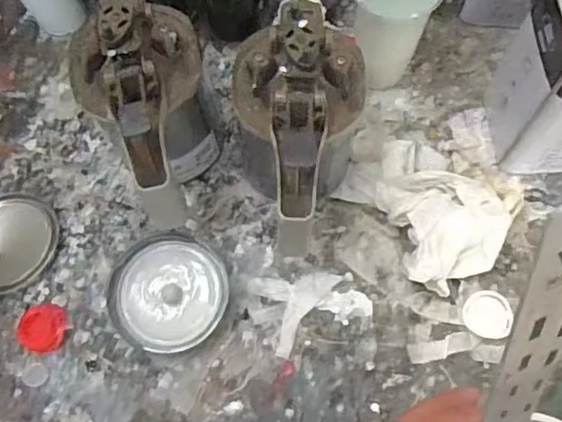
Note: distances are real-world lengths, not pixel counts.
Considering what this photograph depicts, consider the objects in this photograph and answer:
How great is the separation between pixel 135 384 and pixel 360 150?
29.9 centimetres

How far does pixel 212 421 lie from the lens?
52.2cm

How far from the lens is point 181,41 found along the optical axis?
47.2cm

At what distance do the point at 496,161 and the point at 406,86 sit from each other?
0.124 meters

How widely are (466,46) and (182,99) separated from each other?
1.126ft

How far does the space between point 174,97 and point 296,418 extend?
293 mm

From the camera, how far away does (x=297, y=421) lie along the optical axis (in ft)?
1.718

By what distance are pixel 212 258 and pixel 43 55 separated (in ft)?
1.062

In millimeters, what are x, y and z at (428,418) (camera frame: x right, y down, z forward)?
(91, 127, 370)

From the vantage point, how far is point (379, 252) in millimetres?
561

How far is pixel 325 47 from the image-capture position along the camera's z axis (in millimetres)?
460

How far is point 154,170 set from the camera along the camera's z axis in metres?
0.467

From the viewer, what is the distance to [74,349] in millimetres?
545

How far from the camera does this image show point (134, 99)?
17.34 inches

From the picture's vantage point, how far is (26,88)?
64.3 centimetres

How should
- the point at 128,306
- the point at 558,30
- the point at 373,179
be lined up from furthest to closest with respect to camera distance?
the point at 373,179, the point at 128,306, the point at 558,30

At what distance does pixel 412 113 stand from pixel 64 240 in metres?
0.372

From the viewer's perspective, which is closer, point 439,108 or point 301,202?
point 301,202

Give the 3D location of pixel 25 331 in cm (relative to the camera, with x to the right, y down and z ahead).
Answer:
(-23.0, 10.7, 54.6)

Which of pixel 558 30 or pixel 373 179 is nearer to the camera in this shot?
pixel 558 30

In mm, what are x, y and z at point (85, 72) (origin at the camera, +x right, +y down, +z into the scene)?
(-153, -110, 460)

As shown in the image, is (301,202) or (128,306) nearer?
(301,202)

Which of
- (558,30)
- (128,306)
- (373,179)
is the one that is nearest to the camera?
(558,30)
